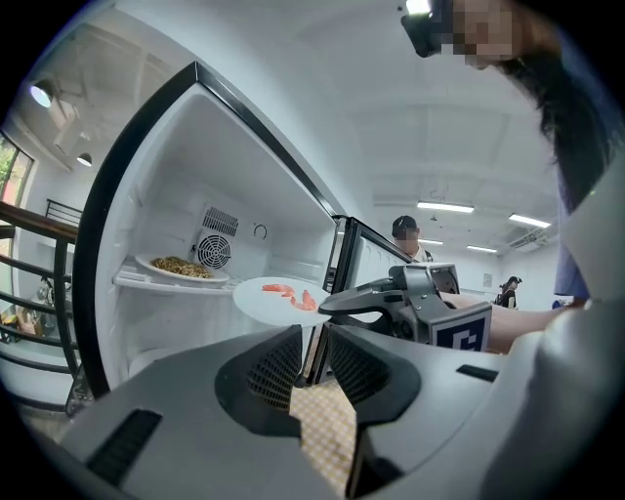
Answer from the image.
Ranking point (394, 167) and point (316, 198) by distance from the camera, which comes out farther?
point (394, 167)

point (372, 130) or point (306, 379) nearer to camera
point (306, 379)

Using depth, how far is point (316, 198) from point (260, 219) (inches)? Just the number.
8.0

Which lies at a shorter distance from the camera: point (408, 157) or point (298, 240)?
point (298, 240)

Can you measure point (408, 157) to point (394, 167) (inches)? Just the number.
16.1

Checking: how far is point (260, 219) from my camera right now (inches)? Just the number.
16.0

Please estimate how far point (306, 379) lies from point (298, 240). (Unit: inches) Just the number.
15.3

